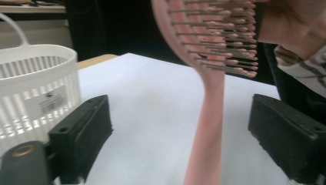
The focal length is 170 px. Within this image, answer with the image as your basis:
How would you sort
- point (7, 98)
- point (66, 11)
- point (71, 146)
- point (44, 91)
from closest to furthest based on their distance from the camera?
point (71, 146) → point (7, 98) → point (44, 91) → point (66, 11)

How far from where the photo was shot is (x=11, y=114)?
0.179 m

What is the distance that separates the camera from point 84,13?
4.000ft

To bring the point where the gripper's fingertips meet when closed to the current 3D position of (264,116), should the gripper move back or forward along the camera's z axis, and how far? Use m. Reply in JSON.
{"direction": "back", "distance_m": 0.031}

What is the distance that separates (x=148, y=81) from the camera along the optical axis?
16.40 inches

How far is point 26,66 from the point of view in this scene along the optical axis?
263 millimetres

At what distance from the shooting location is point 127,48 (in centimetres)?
130.6

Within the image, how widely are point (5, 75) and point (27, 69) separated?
2.7 cm

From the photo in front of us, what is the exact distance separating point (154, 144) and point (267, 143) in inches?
7.01

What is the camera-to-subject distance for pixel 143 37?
3.818 feet

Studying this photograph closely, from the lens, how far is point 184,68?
20.72 inches

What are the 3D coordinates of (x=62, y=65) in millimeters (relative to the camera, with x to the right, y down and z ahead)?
(-127, -35, 209)

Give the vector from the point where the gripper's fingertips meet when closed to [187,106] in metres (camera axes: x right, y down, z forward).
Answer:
(0.040, 0.021, 0.221)

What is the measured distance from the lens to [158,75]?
1.512ft

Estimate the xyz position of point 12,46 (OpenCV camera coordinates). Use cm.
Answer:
(-108.3, -33.5, 119.0)

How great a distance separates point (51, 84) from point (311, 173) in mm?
239

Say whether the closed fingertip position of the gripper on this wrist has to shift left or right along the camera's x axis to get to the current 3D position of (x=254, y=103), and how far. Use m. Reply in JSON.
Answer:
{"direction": "right", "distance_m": 0.040}

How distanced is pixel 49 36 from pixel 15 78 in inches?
59.08

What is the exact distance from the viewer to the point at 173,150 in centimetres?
23.2

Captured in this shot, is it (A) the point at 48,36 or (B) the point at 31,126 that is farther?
(A) the point at 48,36

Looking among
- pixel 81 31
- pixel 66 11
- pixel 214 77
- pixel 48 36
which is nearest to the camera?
pixel 214 77

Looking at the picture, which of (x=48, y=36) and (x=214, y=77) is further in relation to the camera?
(x=48, y=36)

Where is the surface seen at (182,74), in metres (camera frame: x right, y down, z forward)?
(0.056, -0.053, 0.483)

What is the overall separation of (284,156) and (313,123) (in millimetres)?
18

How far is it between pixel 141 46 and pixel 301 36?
1.098m

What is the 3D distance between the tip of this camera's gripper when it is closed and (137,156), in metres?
0.136

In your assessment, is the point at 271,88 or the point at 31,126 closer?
the point at 31,126
